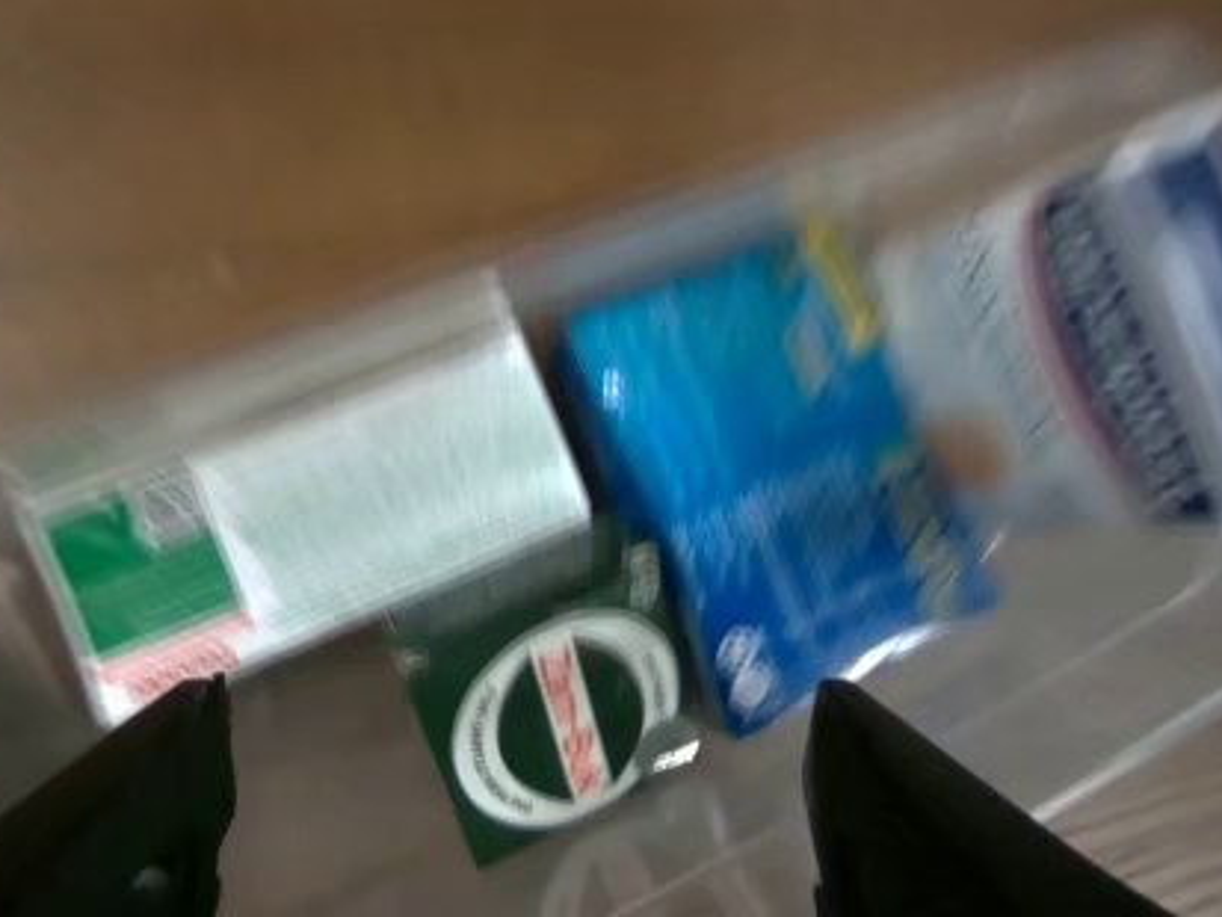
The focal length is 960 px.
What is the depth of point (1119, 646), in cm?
28.3
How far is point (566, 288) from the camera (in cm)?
25.9
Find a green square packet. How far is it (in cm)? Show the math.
Location: (539, 655)
Edge pixels: (427, 744), (675, 638)
Size in the image = √((675 − 427)² + (744 − 638)²) = 270 px
Actual size ≈ 5.8 cm
Distance = focal length × actual size / size in the image = 960 × 5.8 / 270 = 20.6 cm
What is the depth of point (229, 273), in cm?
24.0
